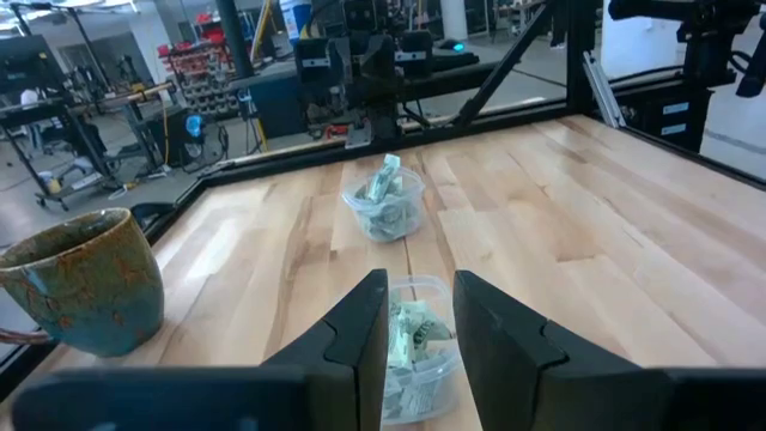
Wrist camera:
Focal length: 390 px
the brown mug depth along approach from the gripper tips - 16.5 cm.
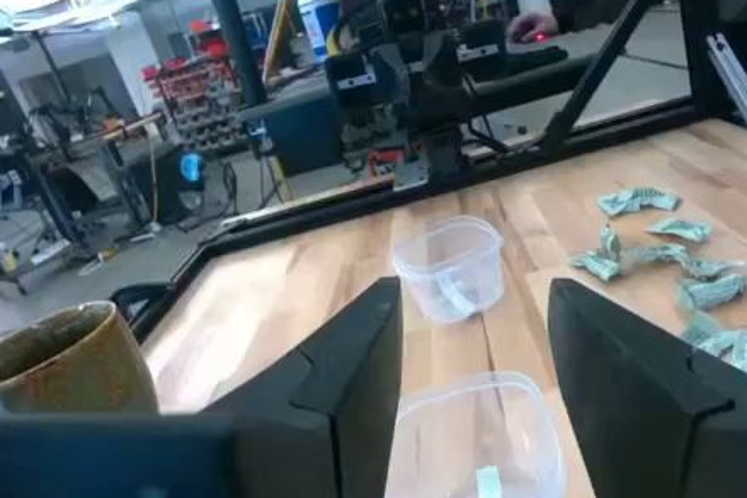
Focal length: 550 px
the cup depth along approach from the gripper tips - 17.7 cm.
